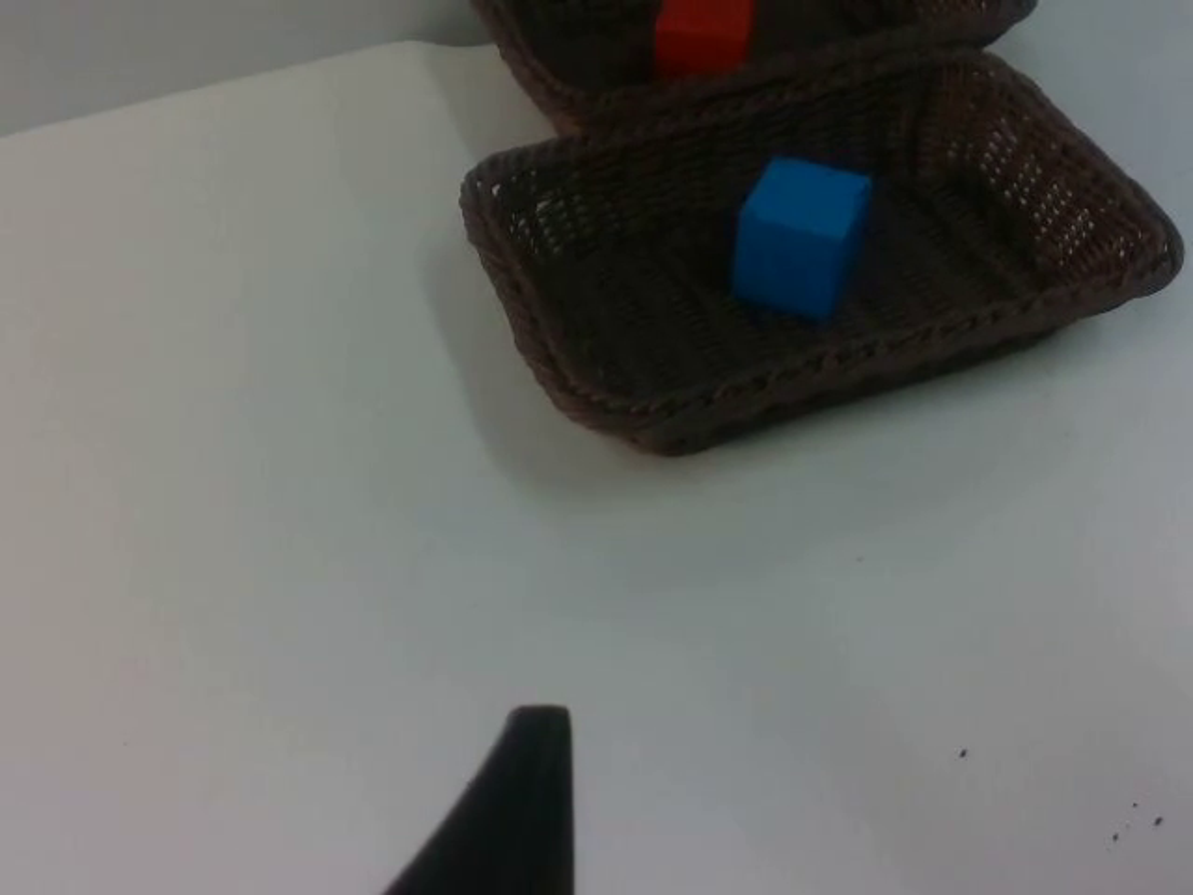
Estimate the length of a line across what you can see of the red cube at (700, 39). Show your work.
Actual span ≈ 4.9 cm
Endpoints: (657, 39), (748, 39)
Span in the image = 748 − 657 = 91 px
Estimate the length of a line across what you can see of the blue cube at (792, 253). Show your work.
Actual span ≈ 6.9 cm
Endpoints: (779, 309), (815, 164)
Span in the image = √((815 − 779)² + (309 − 164)²) = 149 px
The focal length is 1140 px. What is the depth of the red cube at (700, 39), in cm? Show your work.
Distance from the camera = focal length × actual span ÷ span in the image = 1140 × 4.9 ÷ 91 = 61.4 cm
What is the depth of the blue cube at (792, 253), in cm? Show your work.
Distance from the camera = focal length × actual span ÷ span in the image = 1140 × 6.9 ÷ 149 = 52.8 cm
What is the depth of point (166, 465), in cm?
51.7
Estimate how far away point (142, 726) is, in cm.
43.5
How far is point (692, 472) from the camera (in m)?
0.51
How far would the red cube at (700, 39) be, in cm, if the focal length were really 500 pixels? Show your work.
Distance from the camera = focal length × actual span ÷ span in the image = 500 × 4.9 ÷ 91 = 26.9 cm
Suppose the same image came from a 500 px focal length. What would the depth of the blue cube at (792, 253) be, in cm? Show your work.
Distance from the camera = focal length × actual span ÷ span in the image = 500 × 6.9 ÷ 149 = 23.2 cm
